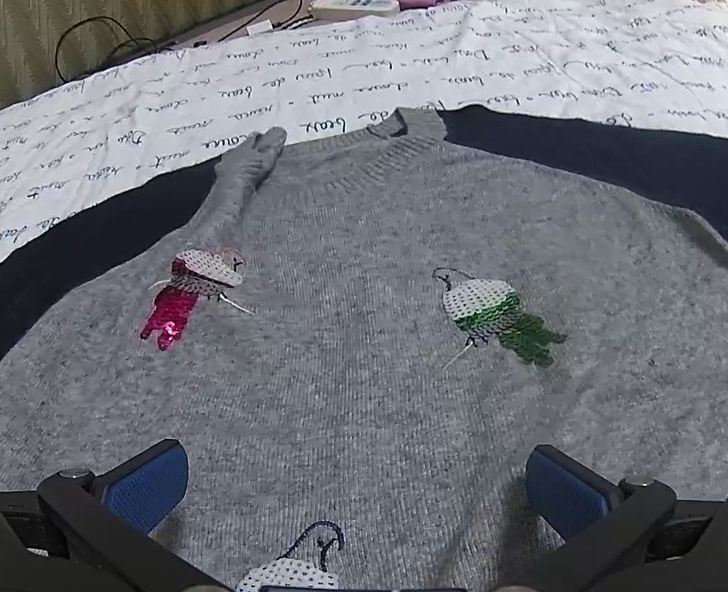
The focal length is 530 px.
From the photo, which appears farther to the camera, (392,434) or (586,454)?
(392,434)

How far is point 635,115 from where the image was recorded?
14.44 inches

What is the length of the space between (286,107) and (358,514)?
0.381 metres

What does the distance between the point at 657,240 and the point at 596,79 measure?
0.863 ft

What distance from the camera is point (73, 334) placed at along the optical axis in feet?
0.780

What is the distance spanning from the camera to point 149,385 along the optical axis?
0.697ft

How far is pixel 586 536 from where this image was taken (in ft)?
0.240

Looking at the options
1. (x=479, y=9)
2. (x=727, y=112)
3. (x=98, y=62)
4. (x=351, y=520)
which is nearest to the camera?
(x=351, y=520)

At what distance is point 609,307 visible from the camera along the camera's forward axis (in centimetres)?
21.7

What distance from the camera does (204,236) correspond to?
0.879ft

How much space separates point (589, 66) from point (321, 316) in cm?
40.8

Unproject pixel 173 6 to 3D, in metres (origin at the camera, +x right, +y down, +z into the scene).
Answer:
(-0.417, -0.646, 0.995)

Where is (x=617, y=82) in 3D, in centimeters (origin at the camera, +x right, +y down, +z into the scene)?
(23.4, -19.9, 42.4)

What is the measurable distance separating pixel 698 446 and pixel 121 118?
57.3 cm

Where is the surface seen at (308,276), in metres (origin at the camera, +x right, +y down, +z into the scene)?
(-0.027, -0.010, 0.263)

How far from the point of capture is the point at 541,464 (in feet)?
0.421

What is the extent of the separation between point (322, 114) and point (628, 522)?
40.5 cm

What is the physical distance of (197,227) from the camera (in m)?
0.290

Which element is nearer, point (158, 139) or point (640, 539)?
point (640, 539)

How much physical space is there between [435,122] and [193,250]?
0.678 feet

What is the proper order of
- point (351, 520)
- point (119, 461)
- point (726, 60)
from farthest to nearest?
point (726, 60), point (119, 461), point (351, 520)

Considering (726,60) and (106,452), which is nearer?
(106,452)

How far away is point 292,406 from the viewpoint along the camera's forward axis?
20.0 cm
